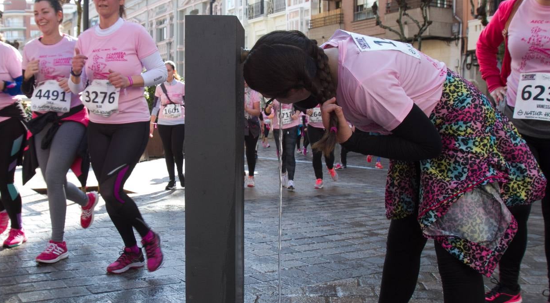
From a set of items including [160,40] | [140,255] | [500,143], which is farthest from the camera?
[160,40]

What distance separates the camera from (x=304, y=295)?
3686 mm

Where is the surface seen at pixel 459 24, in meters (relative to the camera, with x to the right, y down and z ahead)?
(8.57, -5.90, 27.99)

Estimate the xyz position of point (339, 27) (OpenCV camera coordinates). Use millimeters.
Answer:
(3666, -7123, 34387)

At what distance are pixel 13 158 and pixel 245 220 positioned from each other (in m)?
2.61

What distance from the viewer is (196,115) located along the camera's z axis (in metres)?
2.18

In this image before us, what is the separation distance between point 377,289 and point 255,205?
161 inches

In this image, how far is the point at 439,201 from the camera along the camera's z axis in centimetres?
232

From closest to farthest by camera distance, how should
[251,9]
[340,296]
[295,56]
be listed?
[295,56] < [340,296] < [251,9]

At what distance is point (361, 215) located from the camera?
6948 millimetres

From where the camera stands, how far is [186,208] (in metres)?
2.18

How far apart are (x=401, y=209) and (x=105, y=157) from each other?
7.53ft

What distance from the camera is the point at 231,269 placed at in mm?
2240

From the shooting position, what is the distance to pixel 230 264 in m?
2.23

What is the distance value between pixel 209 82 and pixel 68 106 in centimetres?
280

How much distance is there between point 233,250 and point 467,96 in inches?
43.2

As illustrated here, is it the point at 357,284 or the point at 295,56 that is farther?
the point at 357,284

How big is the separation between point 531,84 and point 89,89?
9.36 feet

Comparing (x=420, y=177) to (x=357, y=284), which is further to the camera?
(x=357, y=284)

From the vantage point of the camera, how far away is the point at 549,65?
10.9 feet

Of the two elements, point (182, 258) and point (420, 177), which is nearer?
point (420, 177)

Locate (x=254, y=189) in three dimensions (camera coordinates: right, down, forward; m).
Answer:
(-0.34, 0.61, 9.68)

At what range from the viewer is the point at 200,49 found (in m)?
2.16
